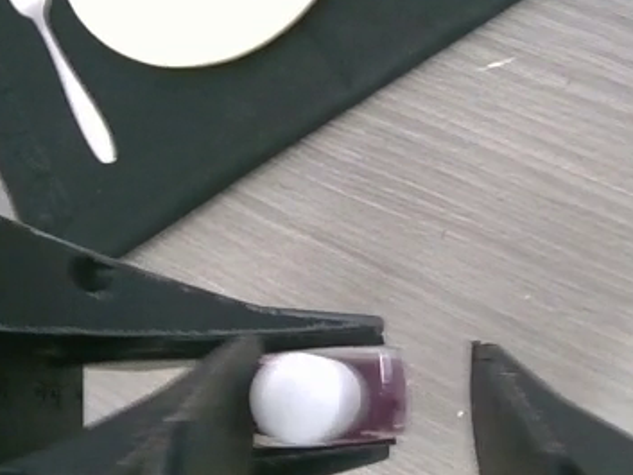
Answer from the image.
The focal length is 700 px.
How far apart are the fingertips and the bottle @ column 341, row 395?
3.0 centimetres
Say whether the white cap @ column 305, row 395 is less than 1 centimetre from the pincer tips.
nope
